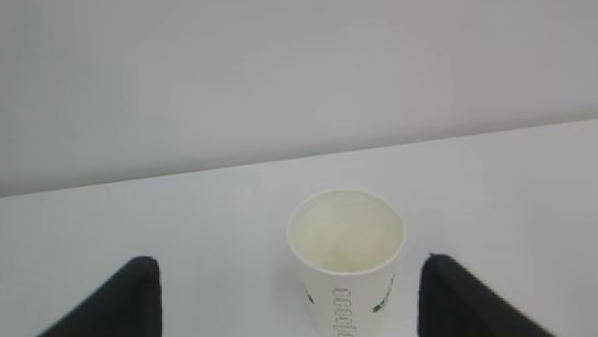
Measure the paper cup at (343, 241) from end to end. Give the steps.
True span ≈ 12.3 cm
Opposite edges: (320, 332), (357, 190)
Apparent span = √((357 − 320)² + (332 − 190)²) = 147 px
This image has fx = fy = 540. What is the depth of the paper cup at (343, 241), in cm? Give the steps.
Distance = focal length × true span / apparent span = 540 × 12.3 / 147 = 45.2 cm
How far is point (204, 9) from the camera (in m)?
0.54
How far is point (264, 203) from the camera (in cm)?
58.9
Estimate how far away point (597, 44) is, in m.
0.61
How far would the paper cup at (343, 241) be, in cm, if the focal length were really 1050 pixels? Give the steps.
Distance = focal length × true span / apparent span = 1050 × 12.3 / 147 = 87.9 cm
